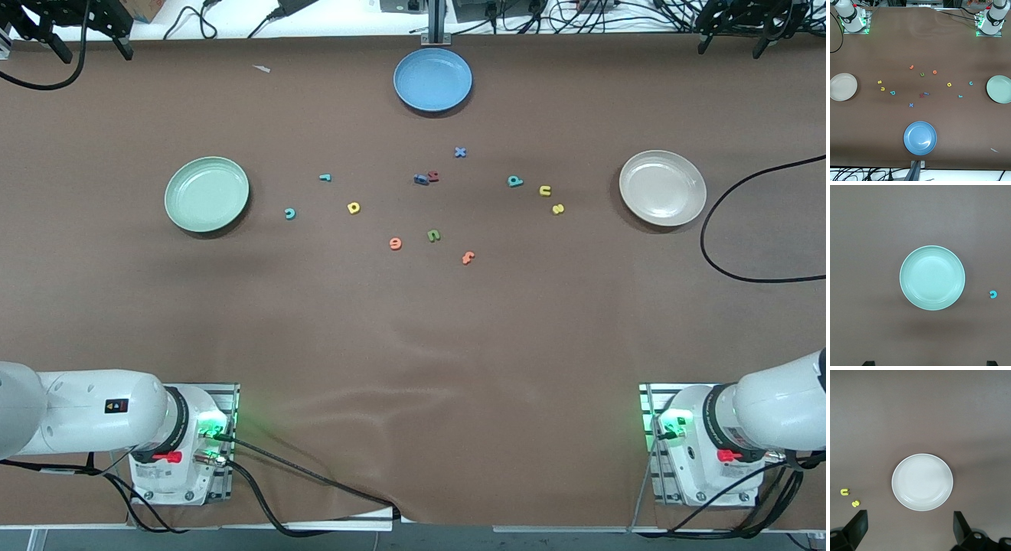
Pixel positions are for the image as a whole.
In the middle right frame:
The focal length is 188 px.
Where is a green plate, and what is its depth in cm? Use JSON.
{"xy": [931, 278], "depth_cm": 58.6}
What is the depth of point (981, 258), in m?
0.581
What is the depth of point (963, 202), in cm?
54.6
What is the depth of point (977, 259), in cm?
58.2
